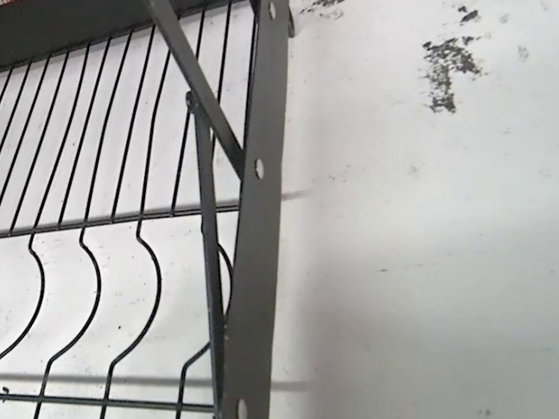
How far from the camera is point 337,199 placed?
299mm

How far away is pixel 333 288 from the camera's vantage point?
10.76 inches

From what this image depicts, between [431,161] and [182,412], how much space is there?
155 mm

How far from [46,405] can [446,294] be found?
180 mm

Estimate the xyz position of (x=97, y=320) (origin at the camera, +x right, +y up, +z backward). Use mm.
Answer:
(-91, -53, -281)

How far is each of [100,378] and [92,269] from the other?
2.27 inches

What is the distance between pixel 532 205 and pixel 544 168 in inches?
0.72

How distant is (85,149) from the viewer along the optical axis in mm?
346

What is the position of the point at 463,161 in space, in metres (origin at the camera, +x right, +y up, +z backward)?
(0.076, 0.021, -0.293)

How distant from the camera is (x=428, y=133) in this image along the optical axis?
0.307m

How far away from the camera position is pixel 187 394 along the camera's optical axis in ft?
0.845

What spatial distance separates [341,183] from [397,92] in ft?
0.188

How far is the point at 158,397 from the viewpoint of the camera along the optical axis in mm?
258

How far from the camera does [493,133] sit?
0.977 ft

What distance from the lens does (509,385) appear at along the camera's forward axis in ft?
0.772

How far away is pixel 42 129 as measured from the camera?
14.40 inches

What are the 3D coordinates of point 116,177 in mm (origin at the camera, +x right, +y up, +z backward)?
(-94, 17, -326)
